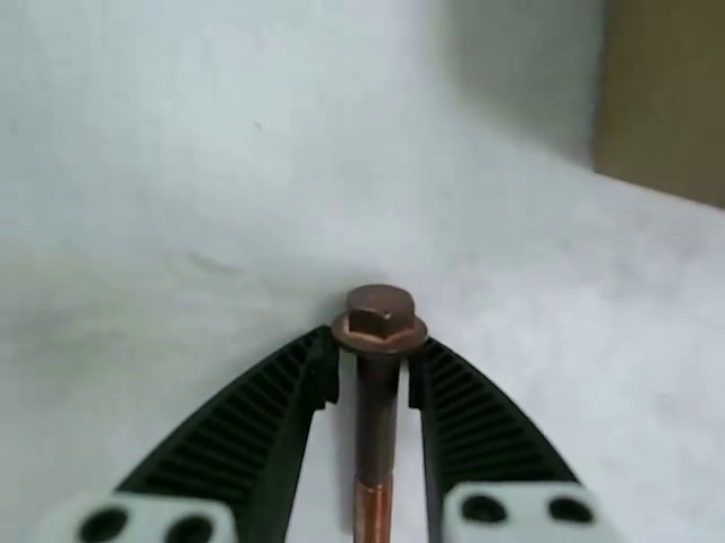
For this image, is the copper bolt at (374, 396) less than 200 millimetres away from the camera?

yes

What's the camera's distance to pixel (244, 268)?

117 millimetres

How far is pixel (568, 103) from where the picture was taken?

103 millimetres

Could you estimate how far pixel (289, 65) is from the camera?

102 millimetres

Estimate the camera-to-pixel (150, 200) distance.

112 millimetres

